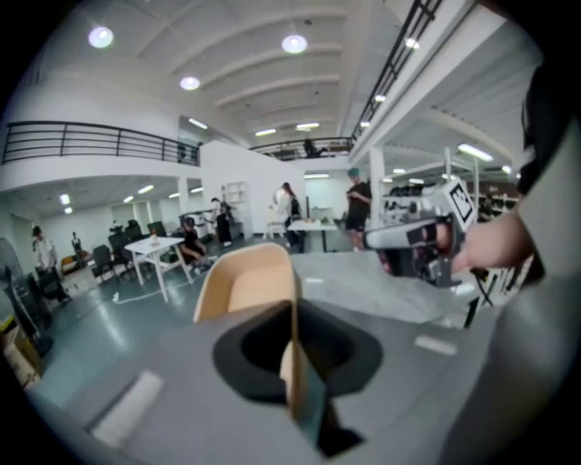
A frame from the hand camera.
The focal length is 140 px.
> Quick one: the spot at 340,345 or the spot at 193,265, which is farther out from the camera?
The spot at 193,265.
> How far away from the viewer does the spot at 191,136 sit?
Around 15.5 feet.
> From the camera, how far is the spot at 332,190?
Around 20.1 feet.
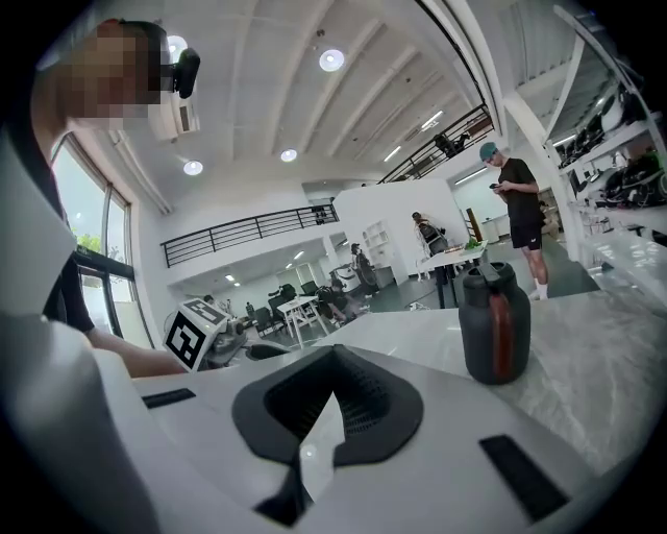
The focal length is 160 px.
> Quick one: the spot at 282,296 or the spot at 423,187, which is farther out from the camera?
The spot at 282,296.
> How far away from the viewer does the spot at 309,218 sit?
Around 18.4 feet.
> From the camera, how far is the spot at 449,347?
Around 1.1 feet.
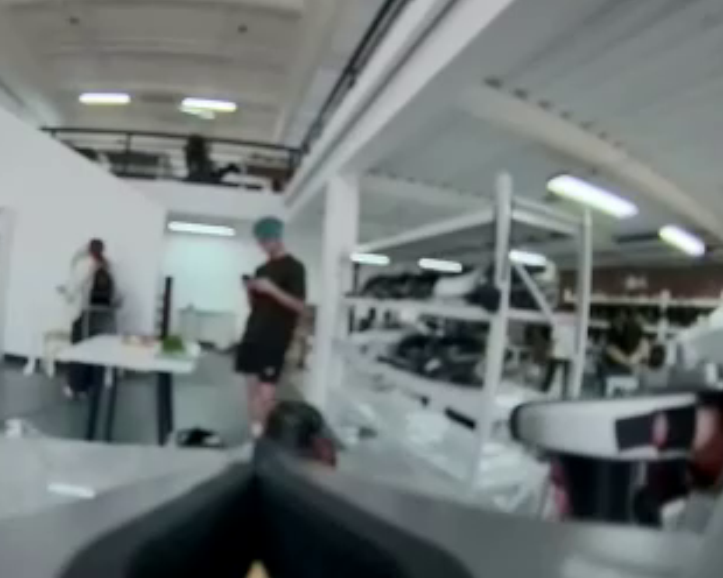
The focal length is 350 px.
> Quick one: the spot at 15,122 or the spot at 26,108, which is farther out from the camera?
The spot at 26,108.
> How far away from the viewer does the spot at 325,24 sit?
Around 13.8 feet.
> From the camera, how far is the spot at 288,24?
Around 17.8 feet.
